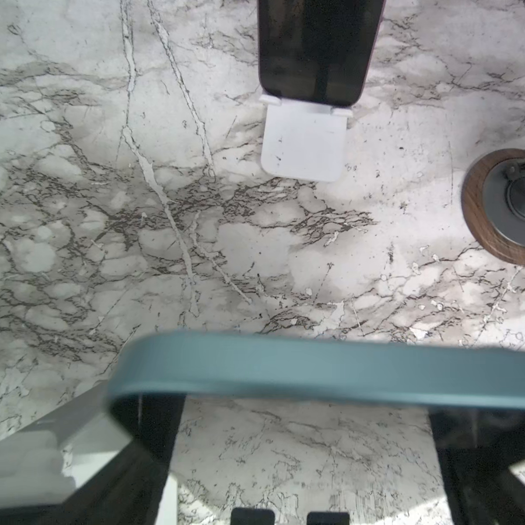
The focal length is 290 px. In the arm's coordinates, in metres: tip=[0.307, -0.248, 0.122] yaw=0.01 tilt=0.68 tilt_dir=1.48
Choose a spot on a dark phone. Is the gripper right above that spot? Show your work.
Dark phone: pixel (314, 35)
Where the gripper would land: (286, 382)
Offset right in the image ≈ 0.013 m
Offset up in the image ≈ 0.194 m
Image right, in the arm's axes = (cos(yaw), sin(yaw)) = (cos(0.01), sin(0.01)) = (1.000, 0.010)
Image up, in the arm's axes = (-sin(yaw), cos(yaw)) = (-0.010, 1.000)
Move = offset right · image right + offset up · image up = 0.013 · (1.000, 0.010) + 0.194 · (-0.010, 1.000) = (0.011, 0.194) m
Goal = tip + move = (0.307, -0.248) + (0.011, 0.194) = (0.318, -0.054) m
Length of the move = √(0.011² + 0.194²) = 0.194 m
Lined up (within 0.02 m)? 0.194 ≥ 0.02, so no
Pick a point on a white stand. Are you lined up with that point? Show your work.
White stand: pixel (305, 130)
Where the gripper would land: (286, 382)
Offset right in the image ≈ 0.015 m
Offset up in the image ≈ 0.183 m
Image right, in the arm's axes = (cos(yaw), sin(yaw)) = (cos(0.01), sin(0.01)) = (1.000, 0.010)
Image up, in the arm's axes = (-sin(yaw), cos(yaw)) = (-0.010, 1.000)
Move = offset right · image right + offset up · image up = 0.015 · (1.000, 0.010) + 0.183 · (-0.010, 1.000) = (0.013, 0.183) m
Goal = tip + move = (0.307, -0.248) + (0.013, 0.183) = (0.320, -0.065) m
Length of the move = √(0.013² + 0.183²) = 0.183 m
Lined up (within 0.02 m)? 0.183 ≥ 0.02, so no
